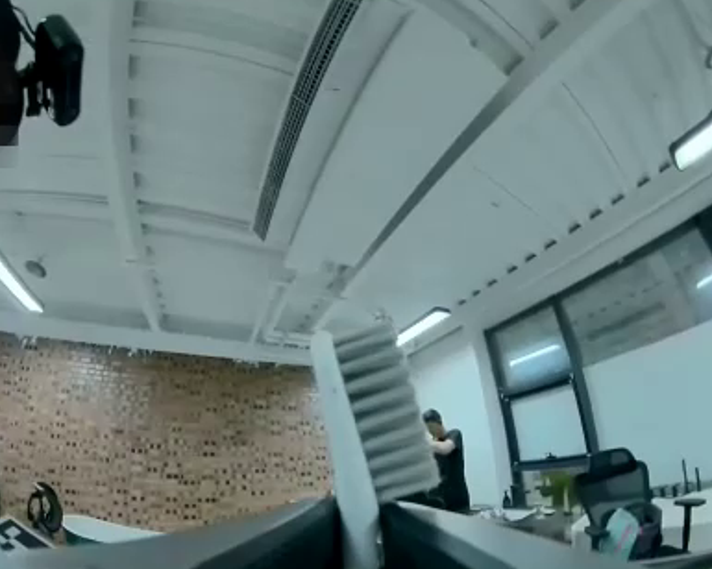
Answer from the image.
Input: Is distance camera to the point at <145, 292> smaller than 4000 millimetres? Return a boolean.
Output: True
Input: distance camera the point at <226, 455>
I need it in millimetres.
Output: Roughly 2578 millimetres
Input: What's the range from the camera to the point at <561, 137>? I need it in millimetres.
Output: Roughly 1619 millimetres
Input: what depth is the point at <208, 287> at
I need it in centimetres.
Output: Roughly 271.3 centimetres
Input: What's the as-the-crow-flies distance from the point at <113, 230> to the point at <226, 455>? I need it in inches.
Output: Roughly 99.1 inches
